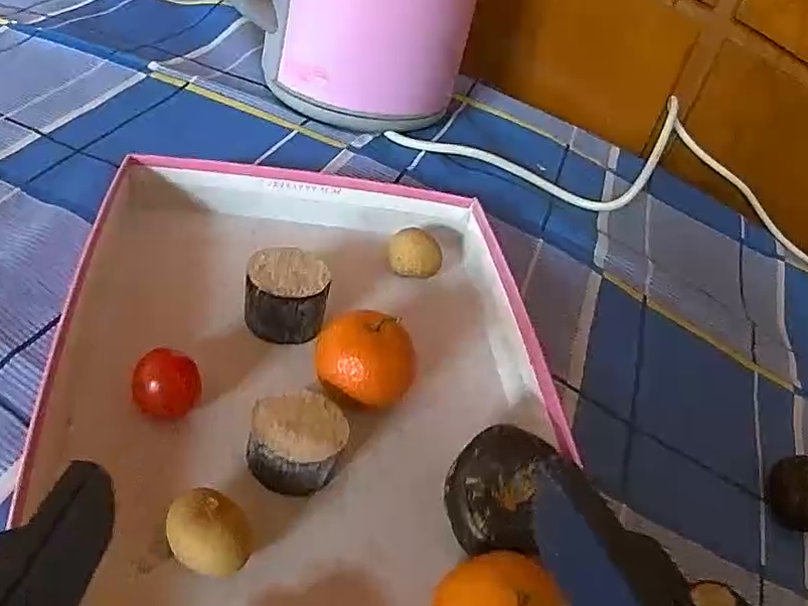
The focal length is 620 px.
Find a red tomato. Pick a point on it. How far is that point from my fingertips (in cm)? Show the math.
Where the fingertips would meet: at (320, 458), depth: about 13.1 cm
Red tomato: at (167, 388), depth: about 20.8 cm
Ahead = object depth - fingertip depth = 20.8 - 13.1 = 7.7 cm
Right of the fingertips: about -5.3 cm
Down from the fingertips: about -0.3 cm
Straight-line distance = sqrt(ahead^2 + right^2 + down^2) = sqrt(7.7^2 + (-5.3)^2 + (-0.3)^2) = 9.4 cm
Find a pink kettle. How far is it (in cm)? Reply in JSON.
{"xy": [363, 20], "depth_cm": 35.8}
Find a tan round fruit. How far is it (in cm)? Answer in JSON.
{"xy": [206, 528], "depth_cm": 17.1}
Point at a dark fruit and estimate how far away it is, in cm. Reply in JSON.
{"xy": [491, 478], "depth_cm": 19.7}
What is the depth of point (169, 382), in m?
0.21
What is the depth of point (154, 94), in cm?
40.1
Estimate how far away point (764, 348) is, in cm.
33.8
